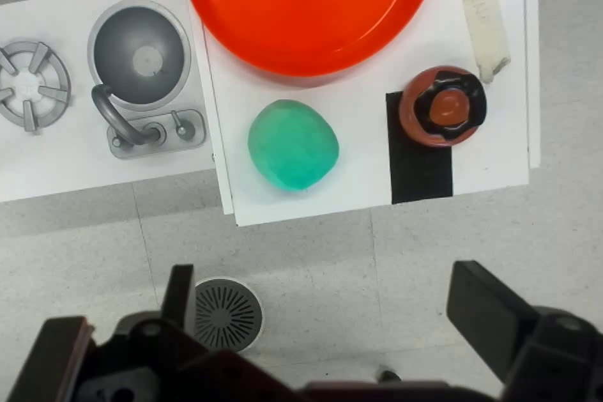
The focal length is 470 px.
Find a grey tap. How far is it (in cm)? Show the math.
Pixel: (131, 135)
Endpoints: (91, 92), (148, 143)
Span in the image = sqrt((148 - 91)^2 + (143 - 92)^2) = 76 px
Actual span ≈ 9.6 cm
Distance = focal length * actual span / span in the image = 470 * 9.6 / 76 = 59.4 cm
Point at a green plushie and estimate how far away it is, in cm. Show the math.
Pixel: (293, 146)
Endpoints: (260, 112), (321, 178)
Span in the image = sqrt((321 - 260)^2 + (178 - 112)^2) = 90 px
Actual span ≈ 6.5 cm
Distance = focal length * actual span / span in the image = 470 * 6.5 / 90 = 33.9 cm
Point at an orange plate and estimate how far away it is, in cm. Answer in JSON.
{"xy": [307, 61], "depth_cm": 35.4}
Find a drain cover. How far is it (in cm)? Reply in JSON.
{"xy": [230, 316], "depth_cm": 126.6}
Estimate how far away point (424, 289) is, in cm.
125.3
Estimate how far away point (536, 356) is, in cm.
9.6
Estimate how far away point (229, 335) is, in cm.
127.7
